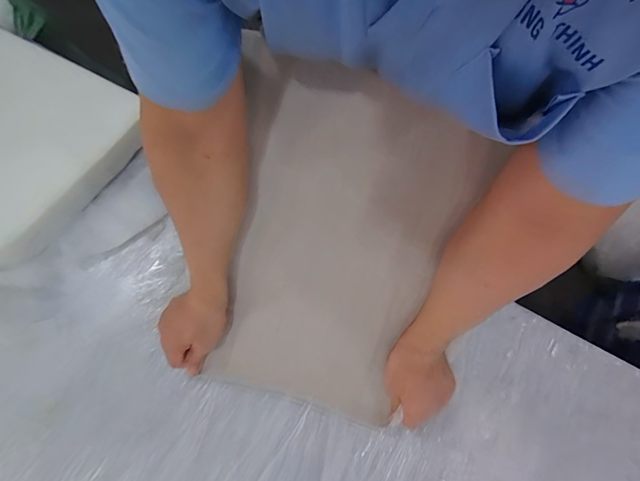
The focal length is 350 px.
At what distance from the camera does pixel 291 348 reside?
0.503 metres

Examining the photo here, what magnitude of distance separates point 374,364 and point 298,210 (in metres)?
0.247

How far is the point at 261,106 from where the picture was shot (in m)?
0.380

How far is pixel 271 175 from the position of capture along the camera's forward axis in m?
0.417

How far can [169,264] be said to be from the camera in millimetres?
608

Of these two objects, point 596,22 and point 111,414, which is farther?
point 111,414

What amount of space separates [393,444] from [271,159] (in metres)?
0.431

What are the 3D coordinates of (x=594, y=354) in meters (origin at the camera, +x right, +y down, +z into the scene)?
(0.450, 0.186, 0.571)

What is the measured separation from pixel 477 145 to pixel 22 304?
0.681 m

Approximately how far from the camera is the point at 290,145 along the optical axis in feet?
1.294

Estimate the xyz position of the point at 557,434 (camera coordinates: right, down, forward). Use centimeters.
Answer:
(35.1, 28.6, 51.6)

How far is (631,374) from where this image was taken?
559 millimetres

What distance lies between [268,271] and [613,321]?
112.3cm

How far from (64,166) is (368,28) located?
0.880 meters

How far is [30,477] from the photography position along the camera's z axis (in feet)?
1.538

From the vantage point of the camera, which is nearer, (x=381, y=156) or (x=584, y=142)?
(x=584, y=142)

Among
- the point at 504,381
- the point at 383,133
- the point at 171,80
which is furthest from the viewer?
the point at 504,381

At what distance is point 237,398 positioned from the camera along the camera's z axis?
51.7 cm

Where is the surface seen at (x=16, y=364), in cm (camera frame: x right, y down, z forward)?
(-45.0, 18.3, 51.7)

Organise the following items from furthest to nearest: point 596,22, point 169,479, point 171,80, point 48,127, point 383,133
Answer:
point 48,127 → point 169,479 → point 383,133 → point 171,80 → point 596,22

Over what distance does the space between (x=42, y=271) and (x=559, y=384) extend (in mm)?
850

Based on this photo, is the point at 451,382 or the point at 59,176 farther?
the point at 59,176

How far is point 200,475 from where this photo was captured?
0.477m
